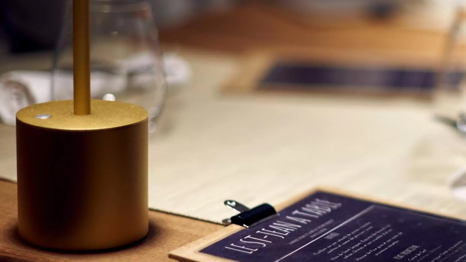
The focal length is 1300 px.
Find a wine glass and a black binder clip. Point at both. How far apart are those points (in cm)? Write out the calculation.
Wine glass: pixel (116, 55), depth ≈ 119.3 cm
Black binder clip: pixel (248, 213), depth ≈ 91.6 cm
Difference across the image ≈ 18.0 cm
Depth difference = 119.3 - 91.6 = 27.7 cm
Distance = √(difference across the image² + depth difference²) = √(18.0² + 27.7²) = 33.0 cm
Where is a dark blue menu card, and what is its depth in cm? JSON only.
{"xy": [398, 250], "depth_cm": 87.0}
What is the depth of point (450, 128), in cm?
117.0
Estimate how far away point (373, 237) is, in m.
0.893
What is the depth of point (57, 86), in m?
1.076
